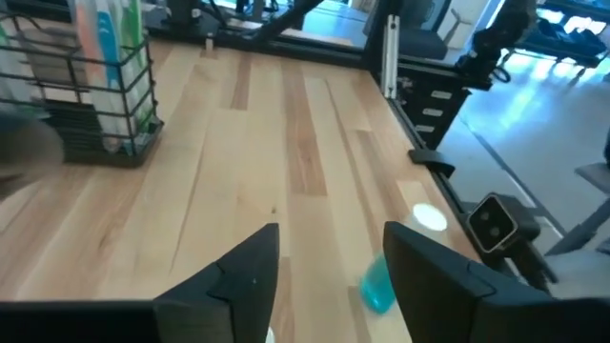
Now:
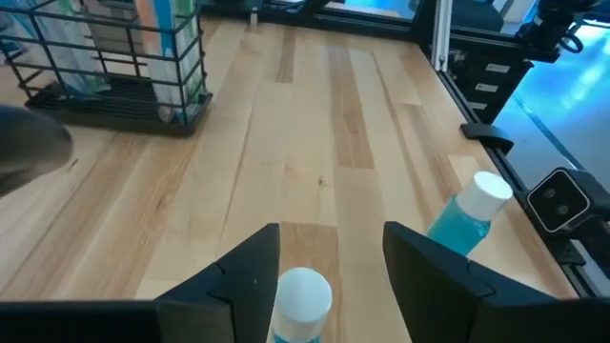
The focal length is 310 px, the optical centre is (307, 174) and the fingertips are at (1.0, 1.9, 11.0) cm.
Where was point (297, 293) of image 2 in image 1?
out of view
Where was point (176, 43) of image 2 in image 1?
[123, 75]
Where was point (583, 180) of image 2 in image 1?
[510, 205]
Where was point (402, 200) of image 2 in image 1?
[354, 227]
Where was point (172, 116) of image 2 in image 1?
[119, 147]
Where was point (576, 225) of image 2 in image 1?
[507, 245]
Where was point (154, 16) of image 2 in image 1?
[98, 48]
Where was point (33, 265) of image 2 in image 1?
out of view
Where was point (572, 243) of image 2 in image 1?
[506, 261]
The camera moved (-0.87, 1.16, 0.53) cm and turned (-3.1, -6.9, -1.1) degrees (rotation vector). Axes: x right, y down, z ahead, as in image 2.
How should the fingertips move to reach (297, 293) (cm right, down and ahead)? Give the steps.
In image 1: out of view, so can't triangulate
Depth by eye ≈ 11.4 cm
Right of the camera = (x − centre x) × depth / focal length = (297 − 307) × 11.4 / 310 = -0.4 cm
Down from the camera = (y − centre y) × depth / focal length = (293 − 174) × 11.4 / 310 = 4.4 cm
Offset = (right, down, depth) − fingertips = (-0.4, 4.4, 11.4) − (1.0, 1.9, 11.0) = (-1.4, 2.5, 0.4) cm
Between the fingers? no
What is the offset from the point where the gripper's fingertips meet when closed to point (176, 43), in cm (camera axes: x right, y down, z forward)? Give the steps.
In image 1: (123, 75)
Lens distortion: small
Without the rotation = (123, 75) rotated by (3.1, 6.9, 1.1) degrees = (169, 60)
Disparity in y = 60 − 43 = 17 px
Pixels from centre = 60 − 174 = -114 px
Depth = (focal length × move down − pixels from centre × move ahead) / disparity = (310 × 1.16 − (-114) × 0.53) / 17 = (359.6 − (-60.42)) / 17 = 420.02 / 17 = 24.7 cm
Right of the camera ≈ -10.5 cm
Down from the camera ≈ -10.6 cm
Offset = (right, down, depth) − fingertips = (-10.5, -10.6, 24.7) − (1.0, 1.9, 11.0) = (-11.5, -12.5, 13.7) cm
Between the fingers? no
